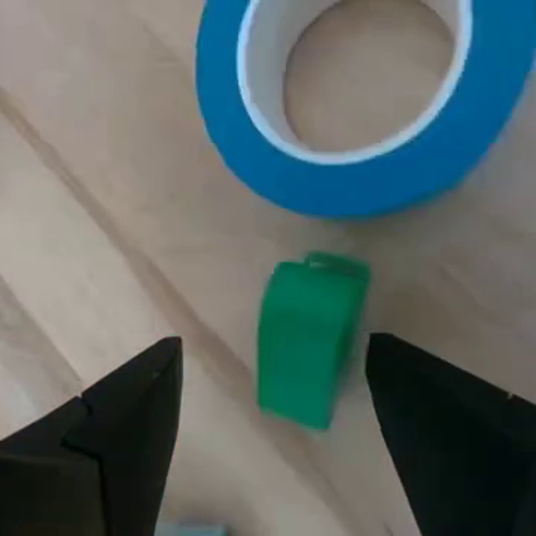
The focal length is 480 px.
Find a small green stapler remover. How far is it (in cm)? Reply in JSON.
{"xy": [311, 355], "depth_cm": 10.2}
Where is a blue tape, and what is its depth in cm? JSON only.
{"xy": [368, 90], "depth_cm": 10.9}
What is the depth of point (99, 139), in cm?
14.3
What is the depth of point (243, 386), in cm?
13.2
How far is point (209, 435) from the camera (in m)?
0.14
